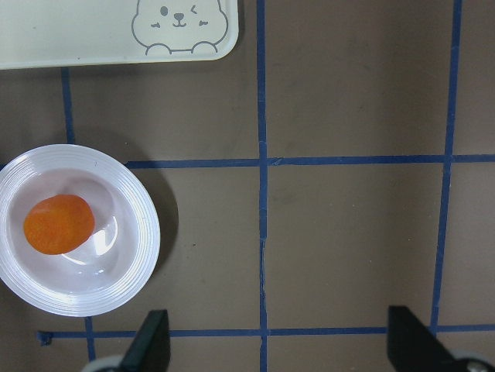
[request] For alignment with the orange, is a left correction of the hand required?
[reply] yep
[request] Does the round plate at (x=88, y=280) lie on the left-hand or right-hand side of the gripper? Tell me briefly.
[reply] Left, no doubt.
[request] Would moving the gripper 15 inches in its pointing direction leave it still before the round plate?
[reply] nope
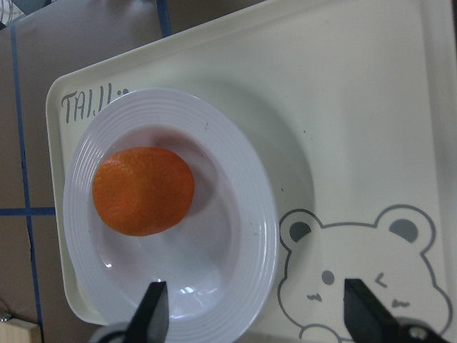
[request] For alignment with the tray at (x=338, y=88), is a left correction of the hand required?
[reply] nope
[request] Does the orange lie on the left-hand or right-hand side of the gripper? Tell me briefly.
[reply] Left, no doubt.
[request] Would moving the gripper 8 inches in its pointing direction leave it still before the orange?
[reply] nope
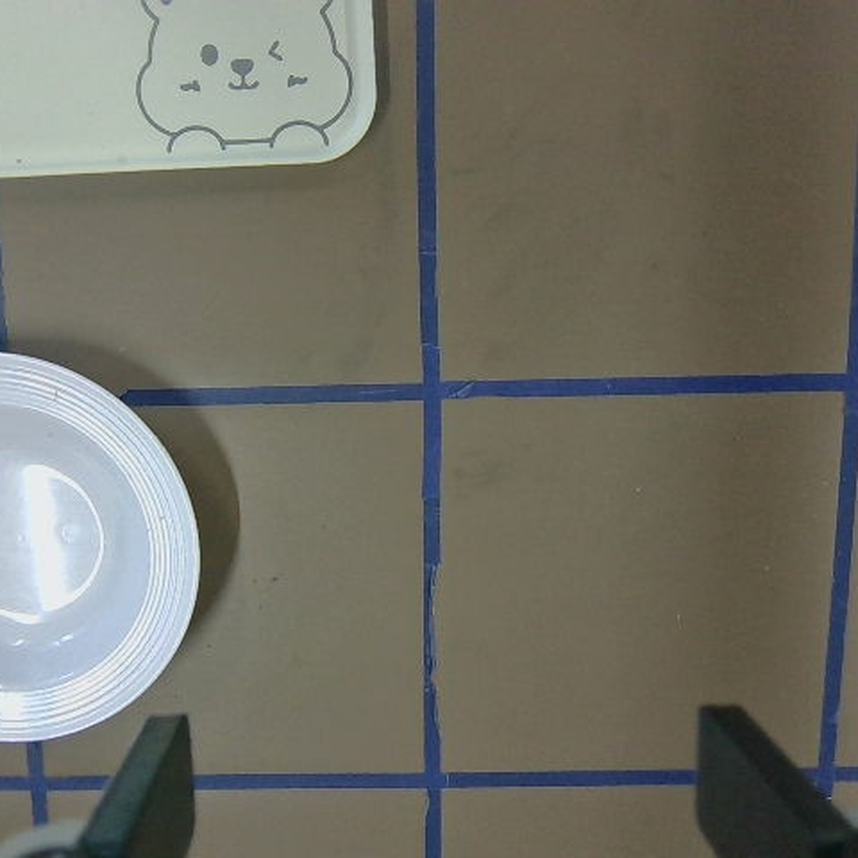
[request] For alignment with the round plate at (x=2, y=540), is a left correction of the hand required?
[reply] yep
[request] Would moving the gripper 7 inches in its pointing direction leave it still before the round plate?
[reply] yep
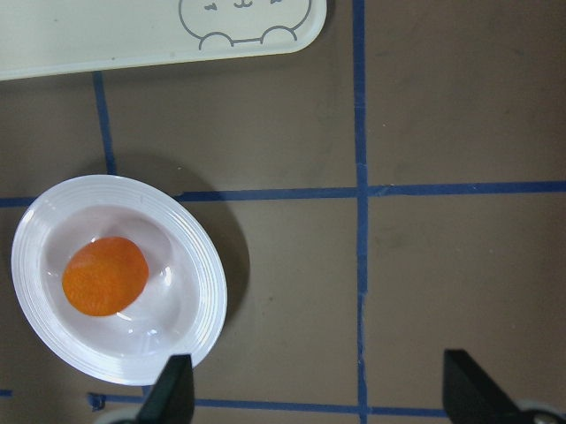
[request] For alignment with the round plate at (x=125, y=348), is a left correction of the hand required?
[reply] yep
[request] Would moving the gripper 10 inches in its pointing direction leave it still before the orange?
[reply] nope
